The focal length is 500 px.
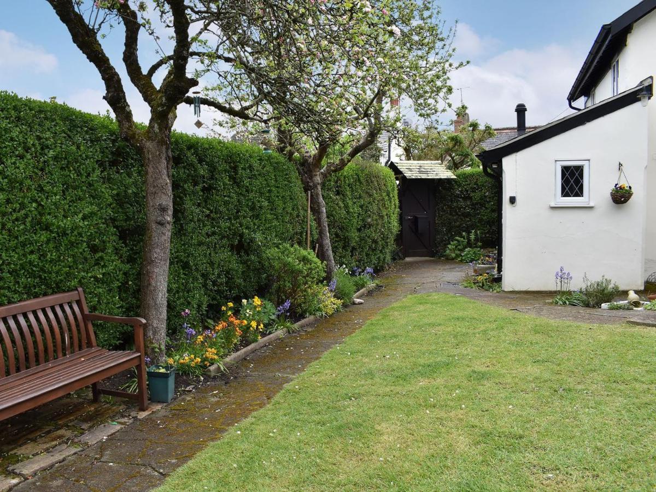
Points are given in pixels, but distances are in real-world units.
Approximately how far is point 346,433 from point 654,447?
86.4 inches

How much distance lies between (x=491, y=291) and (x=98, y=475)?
9047 mm

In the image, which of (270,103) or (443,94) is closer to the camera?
(270,103)

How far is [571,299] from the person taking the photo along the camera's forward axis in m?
9.12

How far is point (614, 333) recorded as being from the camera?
648 cm

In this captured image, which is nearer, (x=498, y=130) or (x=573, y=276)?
(x=573, y=276)

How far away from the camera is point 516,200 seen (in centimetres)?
1052

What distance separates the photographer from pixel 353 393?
4859 mm

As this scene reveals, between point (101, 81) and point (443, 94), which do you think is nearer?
point (101, 81)

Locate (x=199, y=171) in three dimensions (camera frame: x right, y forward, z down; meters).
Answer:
(-1.74, 6.73, -1.01)

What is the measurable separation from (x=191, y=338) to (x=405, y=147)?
722 inches

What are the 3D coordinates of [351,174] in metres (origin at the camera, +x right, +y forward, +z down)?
(0.62, 12.97, -1.87)

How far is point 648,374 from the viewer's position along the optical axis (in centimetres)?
489

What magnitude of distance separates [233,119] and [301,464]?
755cm

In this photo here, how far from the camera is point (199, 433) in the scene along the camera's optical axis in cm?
419

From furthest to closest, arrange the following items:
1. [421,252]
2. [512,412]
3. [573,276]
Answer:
1. [421,252]
2. [573,276]
3. [512,412]

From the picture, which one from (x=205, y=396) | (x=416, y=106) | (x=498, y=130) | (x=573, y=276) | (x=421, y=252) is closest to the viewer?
(x=205, y=396)

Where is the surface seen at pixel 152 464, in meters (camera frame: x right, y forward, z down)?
(-1.29, 3.65, 1.61)

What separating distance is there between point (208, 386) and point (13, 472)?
2103mm

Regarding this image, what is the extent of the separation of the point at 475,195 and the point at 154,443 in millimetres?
16203

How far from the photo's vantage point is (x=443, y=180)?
18922 mm

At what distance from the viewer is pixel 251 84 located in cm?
580

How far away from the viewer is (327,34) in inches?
205
